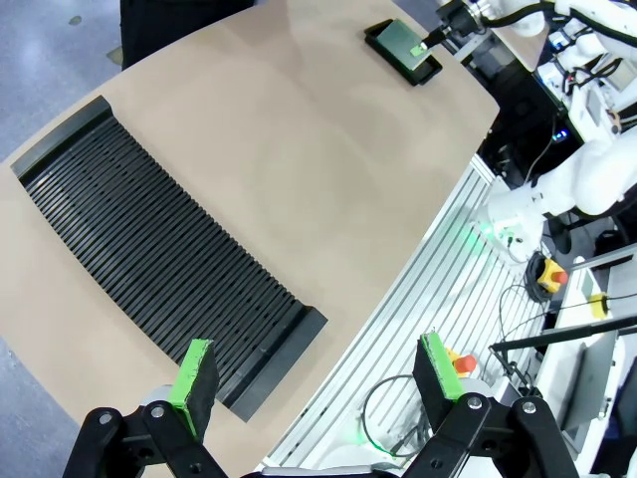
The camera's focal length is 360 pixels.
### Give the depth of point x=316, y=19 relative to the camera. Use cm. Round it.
73cm

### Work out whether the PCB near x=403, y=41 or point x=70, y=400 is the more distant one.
The PCB near x=403, y=41

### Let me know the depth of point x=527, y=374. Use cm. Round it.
86cm

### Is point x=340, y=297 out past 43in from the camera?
No

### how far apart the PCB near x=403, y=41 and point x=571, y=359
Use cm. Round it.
110cm

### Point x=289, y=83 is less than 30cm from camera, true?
No

